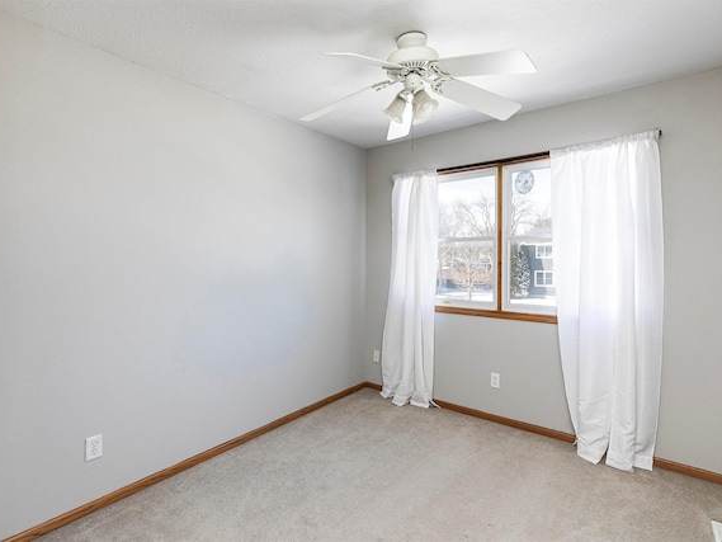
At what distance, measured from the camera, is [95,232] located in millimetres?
2166

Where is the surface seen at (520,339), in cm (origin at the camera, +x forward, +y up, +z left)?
(312, -54, -125)

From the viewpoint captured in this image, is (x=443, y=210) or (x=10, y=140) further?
(x=443, y=210)

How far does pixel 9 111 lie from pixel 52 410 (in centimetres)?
144

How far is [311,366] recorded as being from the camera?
354cm

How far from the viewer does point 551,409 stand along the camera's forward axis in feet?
9.77

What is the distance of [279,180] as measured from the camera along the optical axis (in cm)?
322

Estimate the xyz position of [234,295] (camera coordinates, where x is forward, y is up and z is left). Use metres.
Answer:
(2.87, -0.17, 0.90)

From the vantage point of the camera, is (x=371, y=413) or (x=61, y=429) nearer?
(x=61, y=429)

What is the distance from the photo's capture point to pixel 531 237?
313 cm

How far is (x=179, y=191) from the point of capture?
254cm

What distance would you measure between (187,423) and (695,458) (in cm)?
316

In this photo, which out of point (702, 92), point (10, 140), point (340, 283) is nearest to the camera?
point (10, 140)

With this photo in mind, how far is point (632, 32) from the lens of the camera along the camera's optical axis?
1945 mm

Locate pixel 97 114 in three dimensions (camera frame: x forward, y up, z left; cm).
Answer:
(217, 83, 140)

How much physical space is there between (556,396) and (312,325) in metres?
2.01

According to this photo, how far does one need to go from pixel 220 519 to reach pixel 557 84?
3.18 meters

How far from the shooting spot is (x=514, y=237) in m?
3.21

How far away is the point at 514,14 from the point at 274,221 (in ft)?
6.84

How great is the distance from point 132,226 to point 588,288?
2.90 meters

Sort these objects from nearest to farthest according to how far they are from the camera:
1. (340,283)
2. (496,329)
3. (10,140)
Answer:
(10,140), (496,329), (340,283)

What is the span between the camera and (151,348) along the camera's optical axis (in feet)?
7.92
